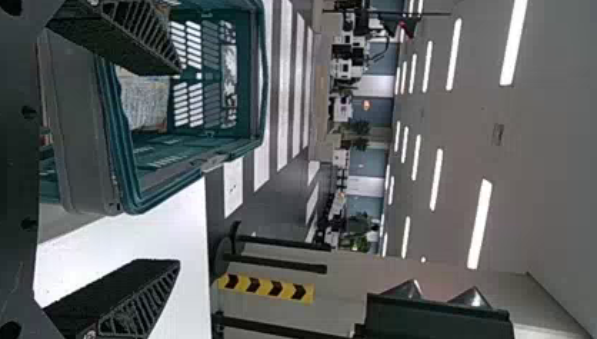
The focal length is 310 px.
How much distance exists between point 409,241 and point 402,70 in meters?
5.63

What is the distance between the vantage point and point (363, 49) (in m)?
9.00

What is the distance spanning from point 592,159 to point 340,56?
7.26 meters

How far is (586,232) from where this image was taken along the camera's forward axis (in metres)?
2.19

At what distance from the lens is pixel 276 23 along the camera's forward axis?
3.55m

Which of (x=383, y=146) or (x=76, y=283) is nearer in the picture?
(x=76, y=283)

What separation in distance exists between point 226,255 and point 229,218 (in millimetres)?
328

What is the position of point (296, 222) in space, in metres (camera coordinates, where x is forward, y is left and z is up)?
(5.879, 0.039, -1.000)

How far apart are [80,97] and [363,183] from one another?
11.78 m

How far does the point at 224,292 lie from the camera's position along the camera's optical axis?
2600 millimetres

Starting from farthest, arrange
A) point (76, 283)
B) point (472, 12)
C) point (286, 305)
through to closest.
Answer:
point (472, 12), point (286, 305), point (76, 283)

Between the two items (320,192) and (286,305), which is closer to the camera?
(286,305)

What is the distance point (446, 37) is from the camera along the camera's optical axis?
6360 millimetres

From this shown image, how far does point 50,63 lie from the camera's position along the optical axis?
0.580ft

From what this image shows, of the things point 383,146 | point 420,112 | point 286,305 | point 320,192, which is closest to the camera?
point 286,305

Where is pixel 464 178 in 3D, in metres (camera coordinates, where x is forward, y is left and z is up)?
(4.651, -2.511, -0.129)

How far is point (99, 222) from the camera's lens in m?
0.38

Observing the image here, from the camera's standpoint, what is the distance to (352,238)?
33.850 ft

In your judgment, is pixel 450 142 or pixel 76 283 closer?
pixel 76 283

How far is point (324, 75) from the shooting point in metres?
7.13

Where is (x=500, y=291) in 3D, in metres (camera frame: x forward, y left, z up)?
(2.546, -1.673, -1.007)

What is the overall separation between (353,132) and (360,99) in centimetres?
122.2

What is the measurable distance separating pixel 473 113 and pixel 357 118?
704.8 cm
